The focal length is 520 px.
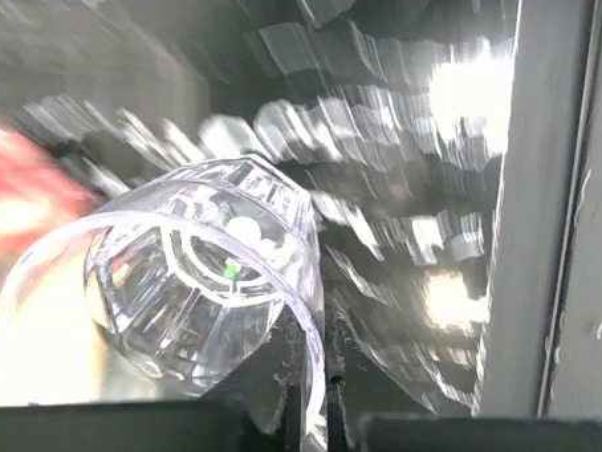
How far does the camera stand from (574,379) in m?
0.302

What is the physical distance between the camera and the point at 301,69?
0.318 meters

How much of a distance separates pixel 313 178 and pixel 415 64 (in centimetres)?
9.1

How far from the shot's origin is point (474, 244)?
0.307 metres

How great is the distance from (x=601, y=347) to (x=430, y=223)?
12.5 cm

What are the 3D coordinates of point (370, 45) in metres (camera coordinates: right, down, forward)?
(0.041, -0.105, 0.304)

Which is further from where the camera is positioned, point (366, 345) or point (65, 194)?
point (65, 194)

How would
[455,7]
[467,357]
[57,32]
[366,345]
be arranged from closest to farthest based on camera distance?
[366,345] < [455,7] < [467,357] < [57,32]

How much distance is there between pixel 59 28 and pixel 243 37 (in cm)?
13.5

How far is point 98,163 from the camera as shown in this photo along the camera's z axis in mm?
373

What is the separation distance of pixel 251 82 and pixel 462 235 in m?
0.161

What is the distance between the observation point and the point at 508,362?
0.314 metres

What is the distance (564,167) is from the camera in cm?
28.5

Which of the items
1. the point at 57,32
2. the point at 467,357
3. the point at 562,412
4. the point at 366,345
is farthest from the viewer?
the point at 57,32

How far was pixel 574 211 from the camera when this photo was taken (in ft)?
0.940

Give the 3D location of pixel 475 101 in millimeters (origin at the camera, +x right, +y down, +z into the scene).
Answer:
(99, -71, 292)

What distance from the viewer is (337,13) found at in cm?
30.6

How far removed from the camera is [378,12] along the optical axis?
29.9cm

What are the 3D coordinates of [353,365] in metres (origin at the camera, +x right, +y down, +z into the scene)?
(0.011, 0.029, 0.106)

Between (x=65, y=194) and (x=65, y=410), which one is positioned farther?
(x=65, y=194)

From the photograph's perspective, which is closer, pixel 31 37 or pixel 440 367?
pixel 440 367

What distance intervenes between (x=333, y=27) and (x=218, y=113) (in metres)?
0.090

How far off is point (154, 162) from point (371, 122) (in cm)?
15.1
